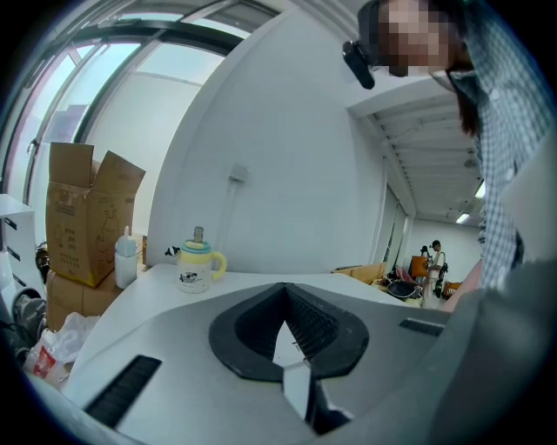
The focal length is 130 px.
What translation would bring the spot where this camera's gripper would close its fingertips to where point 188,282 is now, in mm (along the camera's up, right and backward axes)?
(-141, -294, -229)

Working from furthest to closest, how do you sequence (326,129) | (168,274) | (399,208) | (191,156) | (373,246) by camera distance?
(399,208), (373,246), (326,129), (191,156), (168,274)

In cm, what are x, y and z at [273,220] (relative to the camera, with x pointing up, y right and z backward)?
(0.4, -3.9, -78.6)

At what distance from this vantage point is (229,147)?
61.0 centimetres

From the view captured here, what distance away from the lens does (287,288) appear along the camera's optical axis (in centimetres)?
9.9

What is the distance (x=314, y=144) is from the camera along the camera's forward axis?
34.99 inches

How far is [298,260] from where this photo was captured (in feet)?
2.993

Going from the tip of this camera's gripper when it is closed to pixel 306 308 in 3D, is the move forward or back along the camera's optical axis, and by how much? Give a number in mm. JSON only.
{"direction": "back", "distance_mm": 33}

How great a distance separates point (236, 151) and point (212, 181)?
20.3cm

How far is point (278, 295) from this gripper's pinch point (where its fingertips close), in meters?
0.018

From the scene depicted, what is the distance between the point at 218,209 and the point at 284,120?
2.323 ft

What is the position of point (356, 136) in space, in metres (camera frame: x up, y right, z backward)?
(0.940, 0.848, -1.194)

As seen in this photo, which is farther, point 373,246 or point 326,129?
point 373,246

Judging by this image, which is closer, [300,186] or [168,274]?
[168,274]

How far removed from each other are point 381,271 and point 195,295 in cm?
270.3

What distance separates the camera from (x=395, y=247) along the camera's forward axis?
321.7 centimetres

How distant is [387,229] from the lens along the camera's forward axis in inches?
103.71

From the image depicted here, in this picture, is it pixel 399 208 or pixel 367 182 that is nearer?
pixel 367 182

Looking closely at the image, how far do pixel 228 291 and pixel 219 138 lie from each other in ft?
2.340

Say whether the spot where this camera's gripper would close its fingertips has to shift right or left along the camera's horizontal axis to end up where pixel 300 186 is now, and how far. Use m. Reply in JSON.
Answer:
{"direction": "right", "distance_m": 0.130}

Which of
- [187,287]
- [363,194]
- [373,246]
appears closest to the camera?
[187,287]

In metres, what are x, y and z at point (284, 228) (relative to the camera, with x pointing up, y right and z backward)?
(-0.045, 0.025, -0.828)

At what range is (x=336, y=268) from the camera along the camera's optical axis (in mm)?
1185

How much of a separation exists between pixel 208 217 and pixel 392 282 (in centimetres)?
208.2

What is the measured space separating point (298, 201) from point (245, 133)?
52.3 centimetres

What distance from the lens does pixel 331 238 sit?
108.5cm

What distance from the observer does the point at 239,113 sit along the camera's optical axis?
1.973 ft
